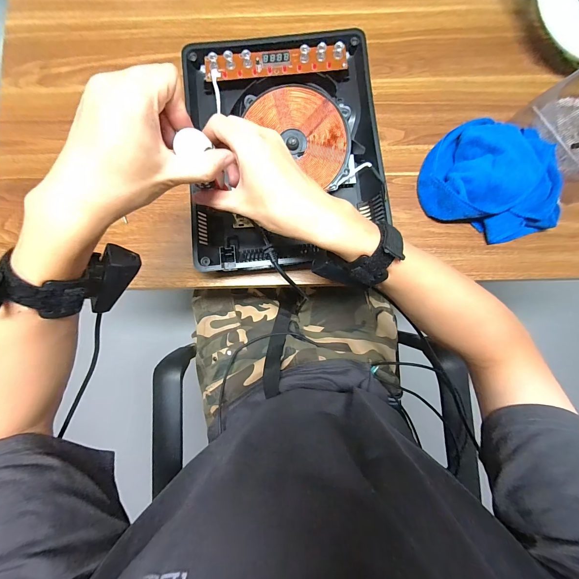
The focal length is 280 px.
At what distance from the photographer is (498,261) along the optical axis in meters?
0.428

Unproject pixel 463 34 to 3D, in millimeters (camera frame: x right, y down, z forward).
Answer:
(302, -442, 475)

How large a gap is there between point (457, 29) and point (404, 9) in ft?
0.320

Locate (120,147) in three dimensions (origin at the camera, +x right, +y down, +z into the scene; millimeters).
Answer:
(-118, -98, 192)

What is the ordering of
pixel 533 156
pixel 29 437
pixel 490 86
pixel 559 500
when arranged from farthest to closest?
pixel 490 86 > pixel 533 156 > pixel 29 437 > pixel 559 500

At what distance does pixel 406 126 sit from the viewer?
452 millimetres

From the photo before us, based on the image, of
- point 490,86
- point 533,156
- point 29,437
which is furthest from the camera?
point 490,86

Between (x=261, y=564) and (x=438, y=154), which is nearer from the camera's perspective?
(x=261, y=564)

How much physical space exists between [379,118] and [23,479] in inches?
24.15

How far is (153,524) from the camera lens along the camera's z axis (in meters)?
0.262

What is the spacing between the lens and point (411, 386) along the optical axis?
0.670m

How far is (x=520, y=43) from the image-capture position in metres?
0.476

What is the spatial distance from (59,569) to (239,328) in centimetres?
40.9

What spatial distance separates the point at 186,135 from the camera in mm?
224

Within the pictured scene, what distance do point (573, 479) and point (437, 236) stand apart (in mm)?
321

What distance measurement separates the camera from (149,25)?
0.476 metres

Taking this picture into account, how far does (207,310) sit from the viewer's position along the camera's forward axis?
2.032 feet

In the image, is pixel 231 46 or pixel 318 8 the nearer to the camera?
pixel 231 46

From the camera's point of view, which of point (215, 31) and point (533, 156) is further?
point (215, 31)

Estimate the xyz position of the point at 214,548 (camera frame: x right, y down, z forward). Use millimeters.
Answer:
(-57, 198, 210)

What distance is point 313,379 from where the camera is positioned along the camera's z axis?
1.717ft

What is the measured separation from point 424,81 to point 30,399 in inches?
26.45

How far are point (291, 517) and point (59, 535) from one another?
18.7cm
